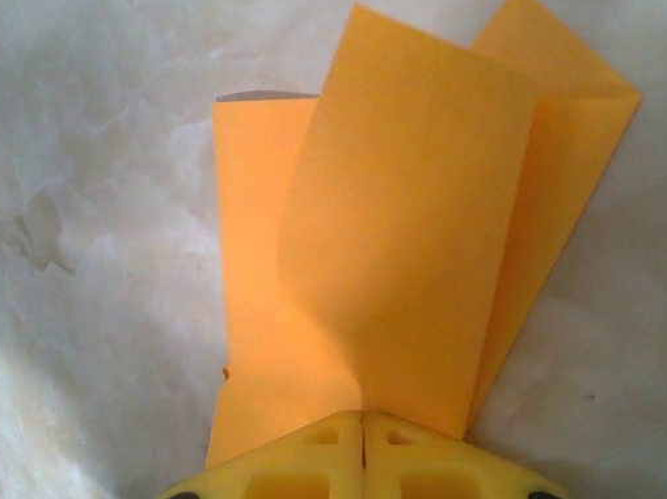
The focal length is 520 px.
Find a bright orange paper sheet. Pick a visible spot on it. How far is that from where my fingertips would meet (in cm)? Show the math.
Where the fingertips would meet: pixel (362, 438), depth ≈ 9.3 cm
Bright orange paper sheet: pixel (401, 206), depth ≈ 7.3 cm
Forward = object depth - fingertip depth = 7.3 - 9.3 = -2.0 cm
Right of the fingertips ≈ 0.5 cm
Down from the fingertips ≈ -4.1 cm
Straight-line distance = √(forward² + right² + down²) = √((-2.0)² + 0.5² + (-4.1)²) = 4.6 cm
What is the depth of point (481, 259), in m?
0.070
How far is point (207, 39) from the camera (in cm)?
10.1
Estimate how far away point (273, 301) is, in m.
0.098
